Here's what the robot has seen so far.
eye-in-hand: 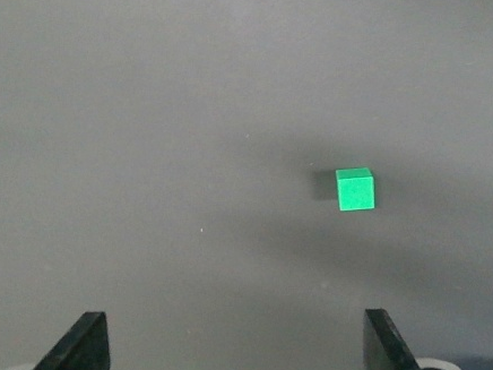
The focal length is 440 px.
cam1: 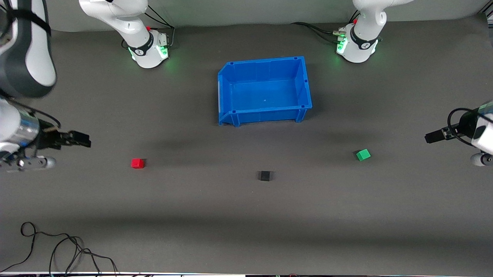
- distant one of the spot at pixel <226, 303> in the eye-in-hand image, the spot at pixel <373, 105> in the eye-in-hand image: the spot at pixel <226, 303> in the eye-in-hand image
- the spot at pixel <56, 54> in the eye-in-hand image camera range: 18.8 in
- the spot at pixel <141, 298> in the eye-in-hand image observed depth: 22.2 in
